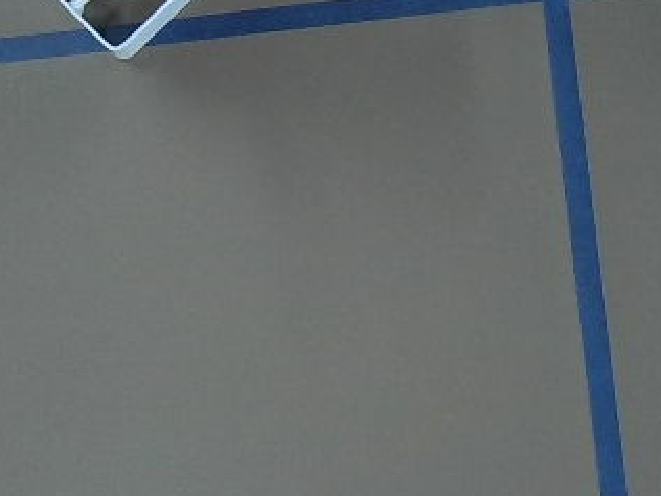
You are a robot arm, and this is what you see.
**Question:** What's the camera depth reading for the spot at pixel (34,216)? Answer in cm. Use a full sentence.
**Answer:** Relative to the camera, the spot at pixel (34,216) sits at a depth of 38.2cm.

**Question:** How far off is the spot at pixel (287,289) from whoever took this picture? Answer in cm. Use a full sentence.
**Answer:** The spot at pixel (287,289) is at a depth of 37.7cm.

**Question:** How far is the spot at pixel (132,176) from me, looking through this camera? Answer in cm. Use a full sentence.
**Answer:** Relative to the camera, the spot at pixel (132,176) sits at a depth of 38.1cm.

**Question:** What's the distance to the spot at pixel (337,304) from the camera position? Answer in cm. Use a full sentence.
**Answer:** The camera sees the spot at pixel (337,304) at a depth of 37.7cm.

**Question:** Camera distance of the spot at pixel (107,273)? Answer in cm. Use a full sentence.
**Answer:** The distance between the lens and the spot at pixel (107,273) is 38.0cm.

